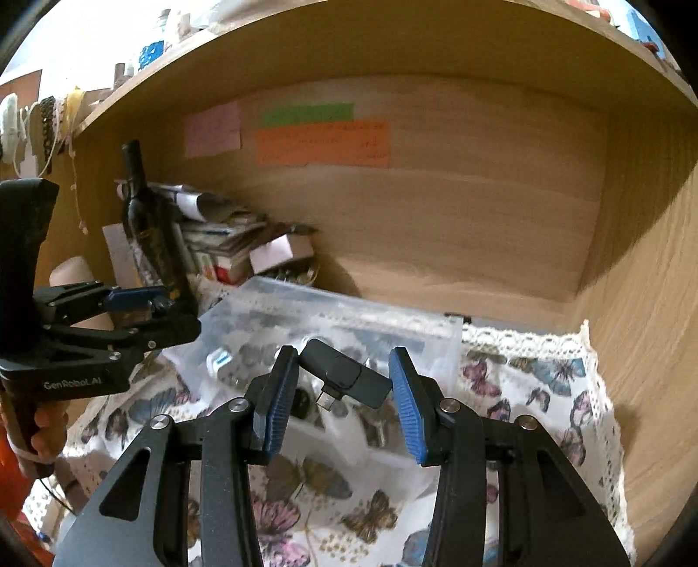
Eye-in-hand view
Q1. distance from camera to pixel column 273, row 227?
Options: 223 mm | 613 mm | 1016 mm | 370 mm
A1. 370 mm

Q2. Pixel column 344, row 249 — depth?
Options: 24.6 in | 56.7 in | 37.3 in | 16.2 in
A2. 16.2 in

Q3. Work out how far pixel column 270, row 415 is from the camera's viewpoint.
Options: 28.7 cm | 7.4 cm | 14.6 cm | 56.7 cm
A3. 7.4 cm

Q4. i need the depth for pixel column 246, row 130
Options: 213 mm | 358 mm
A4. 358 mm

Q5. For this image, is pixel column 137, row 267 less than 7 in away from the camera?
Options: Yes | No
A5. No

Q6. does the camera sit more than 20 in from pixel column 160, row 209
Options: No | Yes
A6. No

